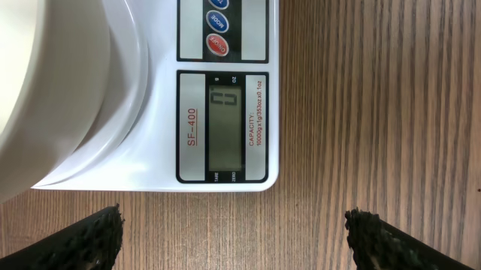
Horizontal move in the image needed to bring the white scale near (183, 137) to the white bowl near (54, 33): left.
Seen from the camera, the offset of the white scale near (183, 137) from the display near (224, 94) is 25 mm to the left, 26 mm down and 2 mm back.
depth from camera, the white bowl near (54, 33) vs the display: closer
the on-screen vertical direction for getting the white bowl near (54, 33) to the white scale near (183, 137) is down
